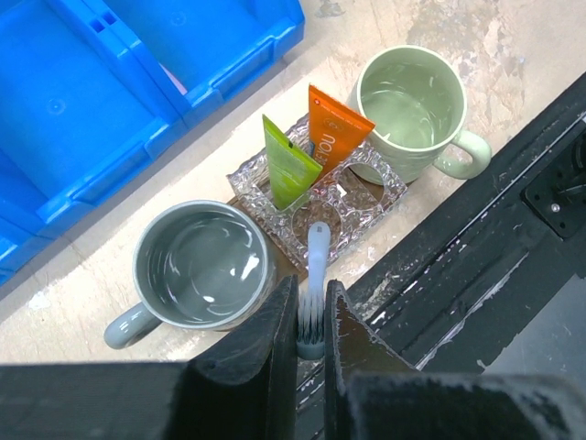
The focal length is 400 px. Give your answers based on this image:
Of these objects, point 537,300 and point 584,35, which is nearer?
point 537,300

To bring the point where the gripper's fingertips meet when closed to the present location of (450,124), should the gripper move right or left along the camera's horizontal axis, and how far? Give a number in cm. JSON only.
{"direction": "right", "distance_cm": 12.5}

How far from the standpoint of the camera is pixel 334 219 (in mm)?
295

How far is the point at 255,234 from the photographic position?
0.946ft

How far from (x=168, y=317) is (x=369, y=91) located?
10.18 inches

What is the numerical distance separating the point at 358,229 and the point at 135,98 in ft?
0.90

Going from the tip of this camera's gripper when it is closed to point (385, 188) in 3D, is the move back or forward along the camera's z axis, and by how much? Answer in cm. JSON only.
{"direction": "forward", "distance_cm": 15.2}

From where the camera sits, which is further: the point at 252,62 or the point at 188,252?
the point at 252,62

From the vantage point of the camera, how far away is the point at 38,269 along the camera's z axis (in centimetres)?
38.8

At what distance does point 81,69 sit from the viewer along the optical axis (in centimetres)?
42.2

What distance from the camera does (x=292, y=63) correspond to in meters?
0.43

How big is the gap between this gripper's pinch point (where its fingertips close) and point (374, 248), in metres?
0.26

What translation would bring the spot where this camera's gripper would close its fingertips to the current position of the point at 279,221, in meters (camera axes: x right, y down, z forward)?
(-0.018, -0.024, 0.143)

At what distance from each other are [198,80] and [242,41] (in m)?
0.07

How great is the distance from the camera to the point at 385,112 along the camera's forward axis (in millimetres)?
383

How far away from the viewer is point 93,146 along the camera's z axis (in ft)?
1.33

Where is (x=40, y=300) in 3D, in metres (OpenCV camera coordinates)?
(-0.228, 0.073, 0.383)

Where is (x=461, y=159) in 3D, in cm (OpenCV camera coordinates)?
(15.9, -5.6, 35.6)

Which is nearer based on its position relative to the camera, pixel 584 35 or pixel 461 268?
pixel 461 268

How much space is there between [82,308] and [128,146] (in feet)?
0.51

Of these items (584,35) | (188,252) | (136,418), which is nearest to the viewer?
(136,418)

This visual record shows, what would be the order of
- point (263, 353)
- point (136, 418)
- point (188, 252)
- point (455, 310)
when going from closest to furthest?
point (136, 418), point (263, 353), point (188, 252), point (455, 310)

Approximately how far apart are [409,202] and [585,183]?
19.7cm

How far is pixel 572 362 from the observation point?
37.2 centimetres

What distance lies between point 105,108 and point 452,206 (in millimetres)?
371

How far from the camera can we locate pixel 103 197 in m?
0.37

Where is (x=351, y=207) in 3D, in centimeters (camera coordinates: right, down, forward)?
(4.4, -0.9, 29.6)
